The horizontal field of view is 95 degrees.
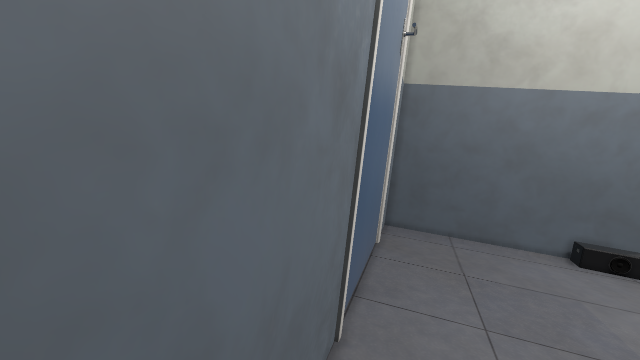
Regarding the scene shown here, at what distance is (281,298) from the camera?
1.177 feet

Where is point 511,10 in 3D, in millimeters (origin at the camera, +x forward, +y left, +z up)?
(1611, -1045, 925)

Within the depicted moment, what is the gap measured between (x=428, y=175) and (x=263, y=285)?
5.530ft

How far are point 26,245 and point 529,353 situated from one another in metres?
1.043

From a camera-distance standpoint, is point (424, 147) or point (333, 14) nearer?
point (333, 14)

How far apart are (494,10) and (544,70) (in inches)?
16.83

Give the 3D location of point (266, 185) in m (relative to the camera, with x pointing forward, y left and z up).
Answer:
(0.280, 0.051, -0.005)

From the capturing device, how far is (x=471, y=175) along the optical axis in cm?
174.6

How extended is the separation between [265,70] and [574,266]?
6.326 ft

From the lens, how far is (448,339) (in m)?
0.807

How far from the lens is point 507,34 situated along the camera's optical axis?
1.627 meters

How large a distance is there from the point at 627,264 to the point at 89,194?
6.833 ft

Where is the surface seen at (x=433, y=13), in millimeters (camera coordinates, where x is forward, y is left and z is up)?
(1730, -665, 975)

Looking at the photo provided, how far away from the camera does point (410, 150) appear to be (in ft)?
6.032

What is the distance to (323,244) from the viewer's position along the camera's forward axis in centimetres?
51.3

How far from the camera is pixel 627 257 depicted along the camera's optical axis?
4.668 ft

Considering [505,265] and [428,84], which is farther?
[428,84]

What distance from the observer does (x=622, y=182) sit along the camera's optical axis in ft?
5.022

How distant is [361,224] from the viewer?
0.953m

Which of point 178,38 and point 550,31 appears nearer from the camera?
point 178,38

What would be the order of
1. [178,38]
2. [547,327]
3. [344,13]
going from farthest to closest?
[547,327], [344,13], [178,38]

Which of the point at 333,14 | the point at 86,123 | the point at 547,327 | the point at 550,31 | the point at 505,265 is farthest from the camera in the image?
the point at 550,31
